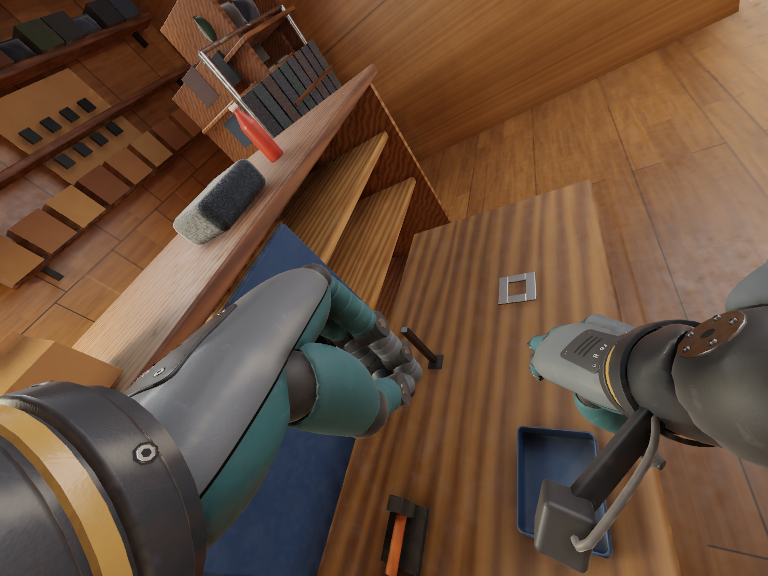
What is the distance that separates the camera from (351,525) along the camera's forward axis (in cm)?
65.9

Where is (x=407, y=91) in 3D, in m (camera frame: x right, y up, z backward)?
(0.237, 1.982, -3.096)

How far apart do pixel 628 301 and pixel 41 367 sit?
75.65 inches

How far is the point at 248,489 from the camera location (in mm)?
72

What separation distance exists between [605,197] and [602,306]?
61.25 inches

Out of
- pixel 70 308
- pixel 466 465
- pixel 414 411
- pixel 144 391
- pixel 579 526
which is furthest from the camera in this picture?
pixel 70 308

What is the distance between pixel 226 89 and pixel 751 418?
112.11 inches

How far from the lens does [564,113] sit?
2.585 metres

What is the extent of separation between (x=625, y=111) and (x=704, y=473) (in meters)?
2.313

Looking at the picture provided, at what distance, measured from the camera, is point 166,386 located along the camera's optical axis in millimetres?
74

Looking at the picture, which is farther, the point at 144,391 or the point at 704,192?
the point at 704,192

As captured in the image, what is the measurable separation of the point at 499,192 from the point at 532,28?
1392 millimetres

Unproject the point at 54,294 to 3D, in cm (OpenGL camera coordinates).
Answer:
(-248.8, -4.9, -231.8)

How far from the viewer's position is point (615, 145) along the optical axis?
2.029 meters

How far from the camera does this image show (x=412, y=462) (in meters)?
0.669

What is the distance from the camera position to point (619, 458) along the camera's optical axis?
154 mm

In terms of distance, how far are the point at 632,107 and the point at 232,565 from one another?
10.402ft

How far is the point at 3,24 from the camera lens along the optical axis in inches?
92.22

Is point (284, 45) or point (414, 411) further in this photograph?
point (284, 45)

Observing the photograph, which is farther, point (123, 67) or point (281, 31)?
point (123, 67)

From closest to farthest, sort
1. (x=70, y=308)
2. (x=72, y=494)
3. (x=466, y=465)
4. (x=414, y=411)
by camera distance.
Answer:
(x=72, y=494), (x=466, y=465), (x=414, y=411), (x=70, y=308)

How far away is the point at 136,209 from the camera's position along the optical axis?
282.8 centimetres

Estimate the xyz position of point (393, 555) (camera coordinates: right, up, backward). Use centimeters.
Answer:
(1.7, -47.4, -54.4)
